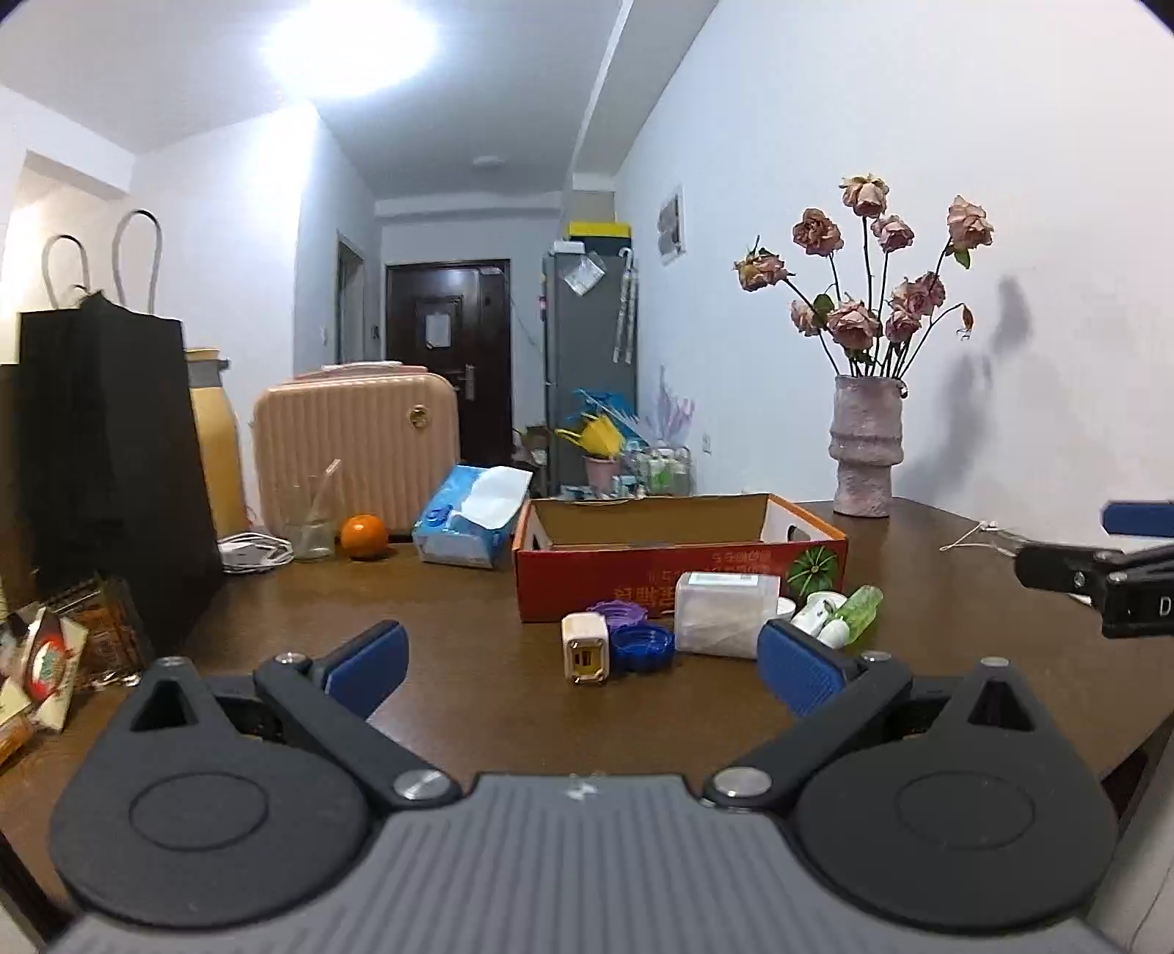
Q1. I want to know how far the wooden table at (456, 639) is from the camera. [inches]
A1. Roughly 18.3 inches.

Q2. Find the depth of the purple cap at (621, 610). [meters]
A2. It's roughly 0.476 meters from the lens.

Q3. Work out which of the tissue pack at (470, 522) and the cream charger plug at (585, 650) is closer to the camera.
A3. The cream charger plug, I think.

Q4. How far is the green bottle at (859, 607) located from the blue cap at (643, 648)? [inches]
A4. It comes to 7.9 inches.

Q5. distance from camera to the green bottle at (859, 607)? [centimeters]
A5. It's about 43.5 centimeters away.

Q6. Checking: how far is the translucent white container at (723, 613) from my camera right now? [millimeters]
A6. Maybe 413 millimeters.

